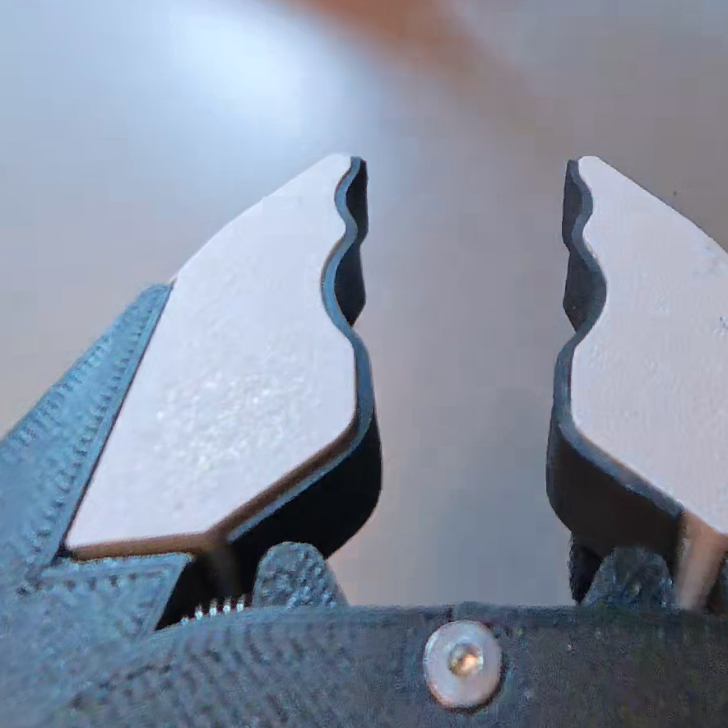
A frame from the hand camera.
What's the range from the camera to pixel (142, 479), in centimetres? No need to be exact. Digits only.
8

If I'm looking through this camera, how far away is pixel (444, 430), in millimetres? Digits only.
215

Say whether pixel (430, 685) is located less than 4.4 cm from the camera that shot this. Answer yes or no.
No.

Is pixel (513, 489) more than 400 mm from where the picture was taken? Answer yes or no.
No.

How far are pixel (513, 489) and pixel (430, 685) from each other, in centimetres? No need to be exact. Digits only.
16

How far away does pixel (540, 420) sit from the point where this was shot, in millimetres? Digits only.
211

